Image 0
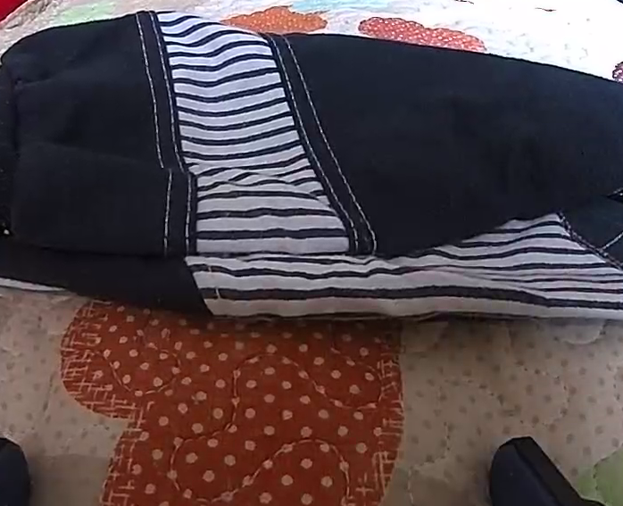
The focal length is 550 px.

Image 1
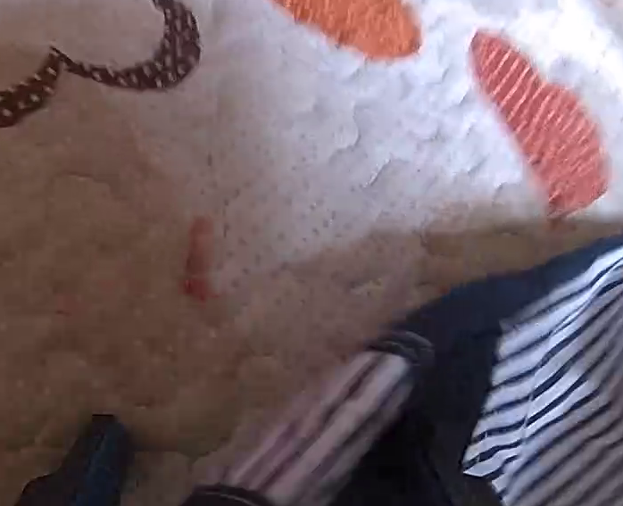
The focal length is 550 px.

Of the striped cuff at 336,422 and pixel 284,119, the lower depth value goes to the striped cuff at 336,422.
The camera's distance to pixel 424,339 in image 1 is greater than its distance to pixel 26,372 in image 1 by 0.022 meters.
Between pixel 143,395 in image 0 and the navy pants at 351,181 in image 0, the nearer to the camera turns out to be pixel 143,395 in image 0.
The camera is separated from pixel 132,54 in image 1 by 0.153 meters.
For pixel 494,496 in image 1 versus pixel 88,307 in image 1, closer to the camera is pixel 494,496 in image 1.
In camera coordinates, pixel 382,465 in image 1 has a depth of 0.111 meters.
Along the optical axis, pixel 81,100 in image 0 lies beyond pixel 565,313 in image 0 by 0.021 meters.
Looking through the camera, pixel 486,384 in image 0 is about 0.117 meters away.
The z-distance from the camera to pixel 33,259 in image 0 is 0.134 meters.
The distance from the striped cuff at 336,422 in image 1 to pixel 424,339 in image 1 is 0.032 meters.
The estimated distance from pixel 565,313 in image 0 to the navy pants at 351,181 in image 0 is 0.069 meters.
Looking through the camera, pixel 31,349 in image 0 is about 0.125 meters away.
